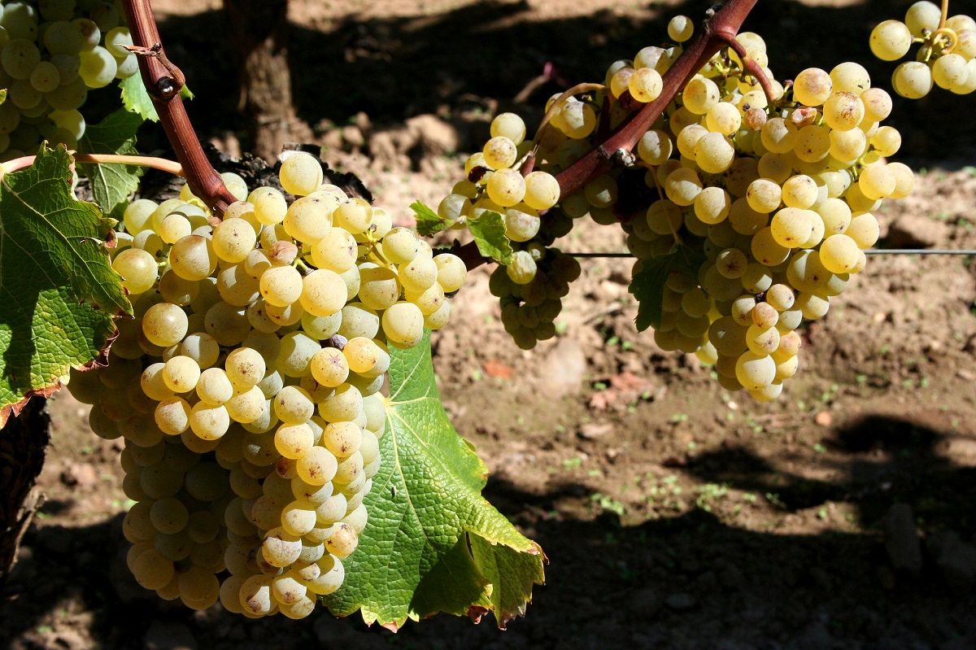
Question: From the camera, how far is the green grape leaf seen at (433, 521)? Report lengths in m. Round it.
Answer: About 0.50 m

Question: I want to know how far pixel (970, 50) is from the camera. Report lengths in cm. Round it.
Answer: About 45 cm

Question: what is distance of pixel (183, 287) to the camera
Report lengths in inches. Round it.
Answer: About 16 in

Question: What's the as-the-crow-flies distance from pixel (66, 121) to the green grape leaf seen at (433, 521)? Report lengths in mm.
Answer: About 206 mm

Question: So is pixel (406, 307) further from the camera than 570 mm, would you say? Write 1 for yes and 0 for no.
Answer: 0

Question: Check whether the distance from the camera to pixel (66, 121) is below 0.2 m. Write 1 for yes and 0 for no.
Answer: 0

